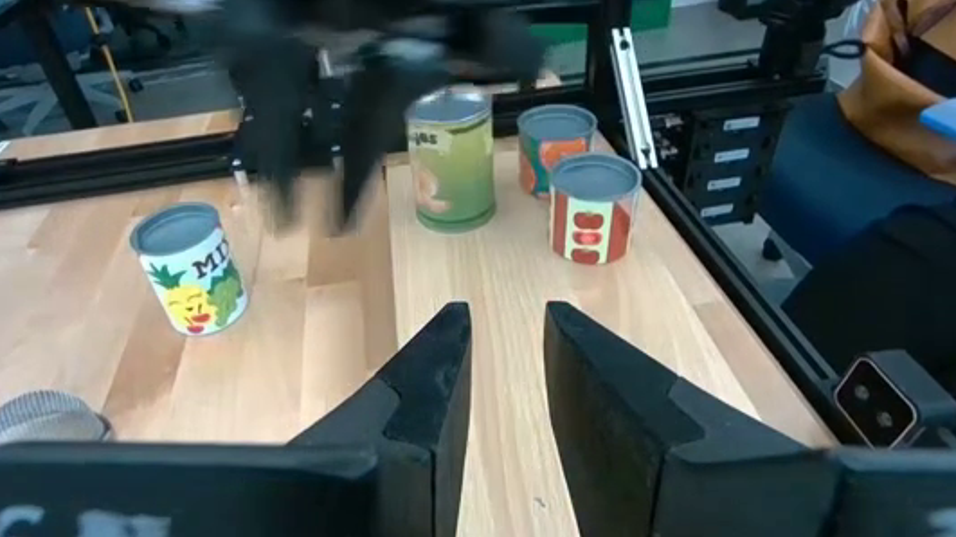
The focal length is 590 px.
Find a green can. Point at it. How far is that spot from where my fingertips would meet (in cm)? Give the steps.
Where the fingertips would meet: at (504, 323), depth ≈ 11.0 cm
Green can: at (450, 114), depth ≈ 42.3 cm
Forward = object depth − fingertip depth = 42.3 − 11.0 = 31.3 cm
Right of the fingertips ≈ -0.9 cm
Down from the fingertips ≈ -9.7 cm
Distance = √(forward² + right² + down²) = √(31.3² + (-0.9)² + (-9.7)²) = 32.8 cm
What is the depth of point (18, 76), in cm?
270.9
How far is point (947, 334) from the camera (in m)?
0.55
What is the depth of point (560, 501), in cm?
29.1
